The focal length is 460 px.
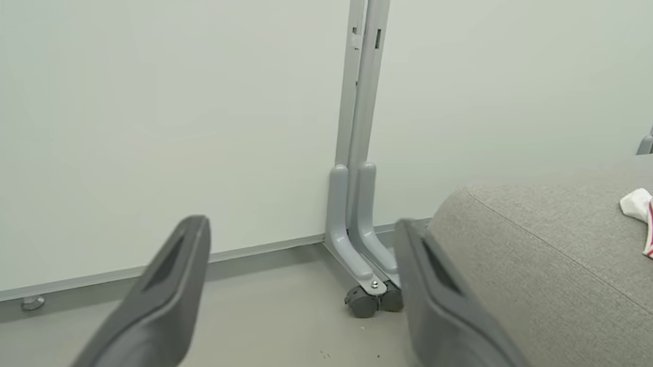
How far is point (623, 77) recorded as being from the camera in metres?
1.215

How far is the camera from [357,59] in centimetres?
86.3

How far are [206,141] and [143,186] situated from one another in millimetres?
130

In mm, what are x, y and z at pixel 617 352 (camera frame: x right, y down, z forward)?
(268, 156, 433)

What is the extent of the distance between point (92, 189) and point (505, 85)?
0.862m

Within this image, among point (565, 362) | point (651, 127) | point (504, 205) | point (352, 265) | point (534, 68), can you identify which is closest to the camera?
point (565, 362)

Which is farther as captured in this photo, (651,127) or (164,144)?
(651,127)

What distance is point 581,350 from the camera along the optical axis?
1.503 feet

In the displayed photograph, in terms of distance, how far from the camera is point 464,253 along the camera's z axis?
1.997ft

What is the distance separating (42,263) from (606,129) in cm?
135.6

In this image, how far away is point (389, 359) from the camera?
2.538 feet

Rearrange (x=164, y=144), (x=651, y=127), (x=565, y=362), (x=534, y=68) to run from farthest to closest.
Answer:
(x=651, y=127), (x=534, y=68), (x=164, y=144), (x=565, y=362)

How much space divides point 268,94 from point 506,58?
0.533 meters

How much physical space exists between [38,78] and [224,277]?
49.7cm

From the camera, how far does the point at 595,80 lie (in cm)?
117.5

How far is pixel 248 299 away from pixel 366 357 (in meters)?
0.249

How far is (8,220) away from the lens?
2.211 ft

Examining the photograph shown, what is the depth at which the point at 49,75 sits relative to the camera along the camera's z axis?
63.1cm

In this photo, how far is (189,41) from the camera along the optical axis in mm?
707

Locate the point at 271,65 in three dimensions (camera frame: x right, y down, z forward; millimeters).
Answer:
(-93, -199, 787)

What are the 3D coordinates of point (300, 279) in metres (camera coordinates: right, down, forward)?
(-0.053, 0.200, 0.946)

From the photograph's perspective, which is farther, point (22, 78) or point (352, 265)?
point (352, 265)

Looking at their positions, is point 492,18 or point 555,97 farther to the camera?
point 555,97
